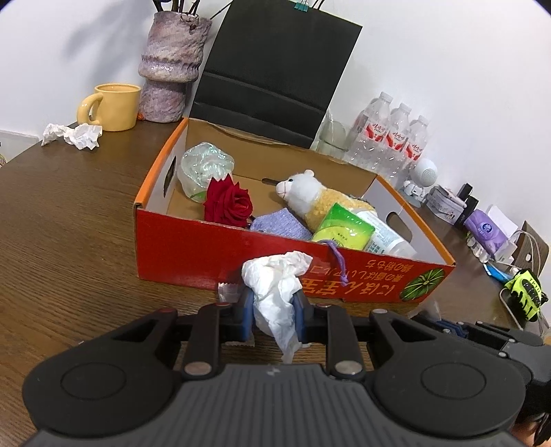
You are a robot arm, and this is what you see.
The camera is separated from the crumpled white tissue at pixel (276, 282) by 14.1cm.
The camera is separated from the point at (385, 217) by 38.4cm.
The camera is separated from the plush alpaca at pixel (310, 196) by 31.0cm.
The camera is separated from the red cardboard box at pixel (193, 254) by 17.3cm.
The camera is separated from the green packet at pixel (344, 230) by 24.6cm.
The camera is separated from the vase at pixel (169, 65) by 39.1cm.
